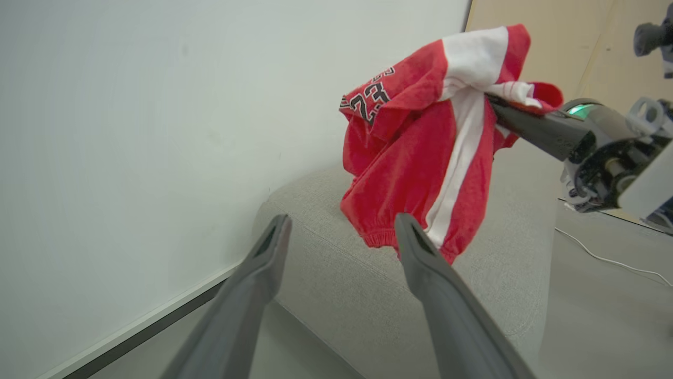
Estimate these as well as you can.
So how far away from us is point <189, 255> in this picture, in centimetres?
approx. 62.5 centimetres

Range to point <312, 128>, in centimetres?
approx. 77.5 centimetres

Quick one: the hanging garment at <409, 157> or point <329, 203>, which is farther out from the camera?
point <329, 203>

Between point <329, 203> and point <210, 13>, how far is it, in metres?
approx. 0.420 metres

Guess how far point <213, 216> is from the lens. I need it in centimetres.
approx. 64.0 centimetres

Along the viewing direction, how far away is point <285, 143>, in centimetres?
approx. 72.6 centimetres

